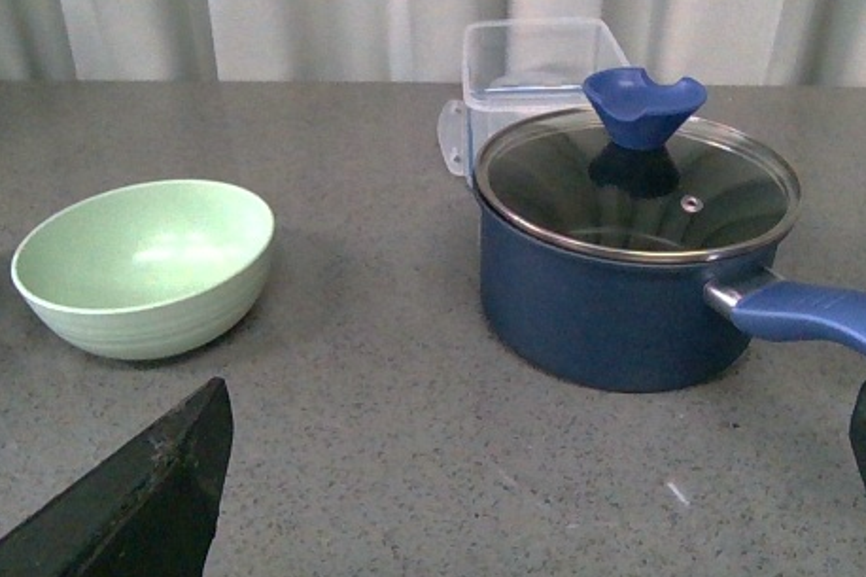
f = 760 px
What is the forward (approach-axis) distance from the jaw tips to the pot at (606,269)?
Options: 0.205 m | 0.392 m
0.205 m

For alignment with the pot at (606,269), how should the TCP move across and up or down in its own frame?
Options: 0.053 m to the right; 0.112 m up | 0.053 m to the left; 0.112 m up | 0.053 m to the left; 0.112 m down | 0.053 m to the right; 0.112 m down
0.053 m to the right; 0.112 m down

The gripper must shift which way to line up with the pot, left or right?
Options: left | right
right

